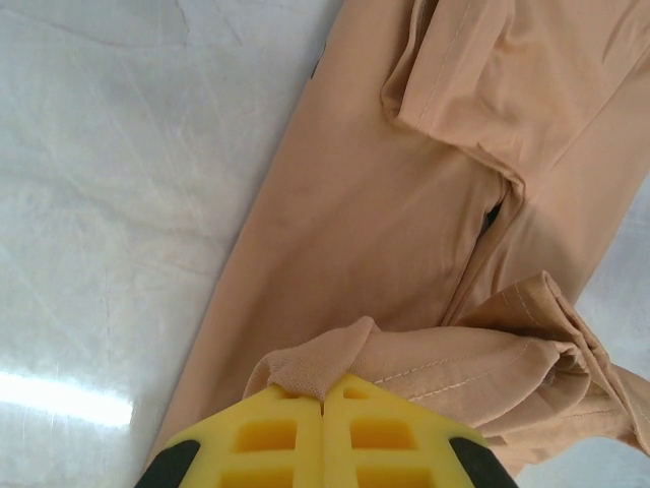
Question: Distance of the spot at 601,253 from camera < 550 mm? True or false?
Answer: True

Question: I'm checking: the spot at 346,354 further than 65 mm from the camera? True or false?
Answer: True

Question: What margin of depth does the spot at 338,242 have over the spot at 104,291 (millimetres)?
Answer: Approximately 32 mm

